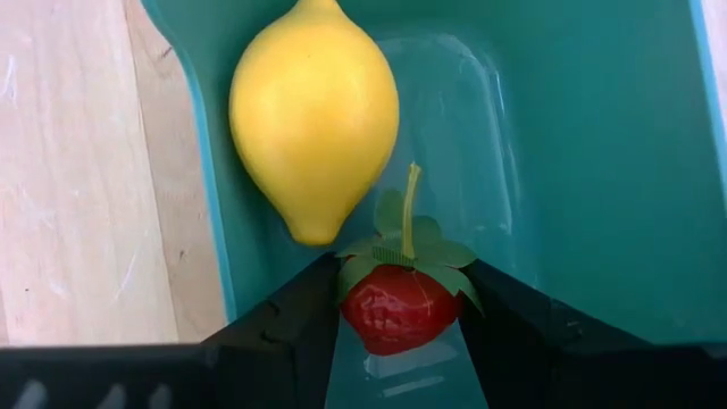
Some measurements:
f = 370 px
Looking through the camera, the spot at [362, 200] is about 4.6 in away.
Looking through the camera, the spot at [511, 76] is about 4.8 in away.
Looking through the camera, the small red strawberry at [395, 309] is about 3.3 in away.
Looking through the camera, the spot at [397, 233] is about 3.8 in away.
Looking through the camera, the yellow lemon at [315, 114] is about 3.3 in away.
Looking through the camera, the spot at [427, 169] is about 4.7 in away.
